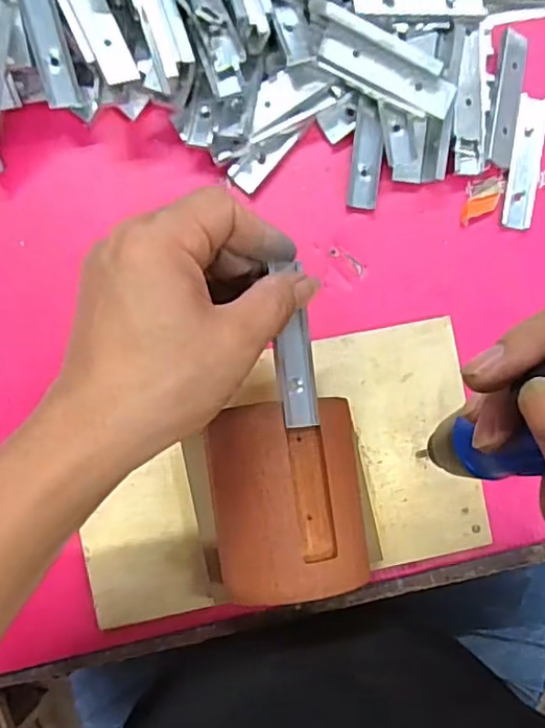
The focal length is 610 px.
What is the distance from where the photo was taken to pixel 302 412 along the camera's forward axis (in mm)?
299

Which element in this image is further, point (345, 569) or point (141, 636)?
point (141, 636)

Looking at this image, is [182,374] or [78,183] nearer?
[182,374]

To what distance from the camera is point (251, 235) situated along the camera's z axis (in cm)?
28.8

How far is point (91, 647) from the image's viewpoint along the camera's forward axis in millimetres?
359

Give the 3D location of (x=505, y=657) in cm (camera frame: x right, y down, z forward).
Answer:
(18.5, 23.2, 43.6)

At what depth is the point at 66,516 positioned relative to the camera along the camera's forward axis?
23.2 cm

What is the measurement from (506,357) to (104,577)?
273 millimetres

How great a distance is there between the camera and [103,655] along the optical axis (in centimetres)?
36.5

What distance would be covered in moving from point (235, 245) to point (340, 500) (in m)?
0.13

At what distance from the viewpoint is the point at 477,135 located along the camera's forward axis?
39.3cm

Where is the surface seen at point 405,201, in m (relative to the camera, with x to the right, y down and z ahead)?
(0.085, -0.097, 0.403)

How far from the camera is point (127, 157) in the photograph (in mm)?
412

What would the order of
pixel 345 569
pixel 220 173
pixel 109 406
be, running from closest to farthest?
pixel 109 406
pixel 345 569
pixel 220 173

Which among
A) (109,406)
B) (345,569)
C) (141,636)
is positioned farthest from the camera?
(141,636)

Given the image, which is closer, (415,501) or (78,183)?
(415,501)

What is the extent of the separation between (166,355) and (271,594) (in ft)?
0.42

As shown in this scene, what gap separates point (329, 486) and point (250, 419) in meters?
0.05

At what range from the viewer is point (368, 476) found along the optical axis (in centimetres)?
36.8

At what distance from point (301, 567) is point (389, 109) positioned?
271 millimetres

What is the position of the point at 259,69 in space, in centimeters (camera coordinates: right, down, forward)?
(-0.4, -16.1, 39.2)

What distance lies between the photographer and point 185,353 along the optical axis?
0.777ft

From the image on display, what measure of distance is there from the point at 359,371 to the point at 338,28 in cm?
18.6
